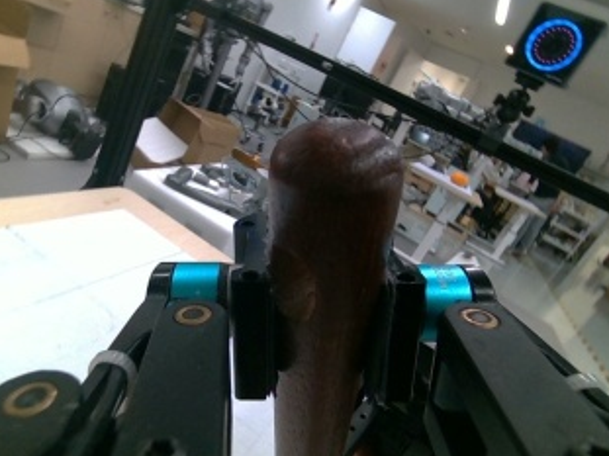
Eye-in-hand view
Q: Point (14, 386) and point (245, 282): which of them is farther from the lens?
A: point (245, 282)
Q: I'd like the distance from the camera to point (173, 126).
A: approximately 2.683 m
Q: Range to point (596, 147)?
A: approximately 5.193 m
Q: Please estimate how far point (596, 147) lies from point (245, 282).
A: approximately 6.195 m
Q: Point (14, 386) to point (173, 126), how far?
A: approximately 2.836 m
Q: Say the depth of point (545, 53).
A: approximately 0.862 m
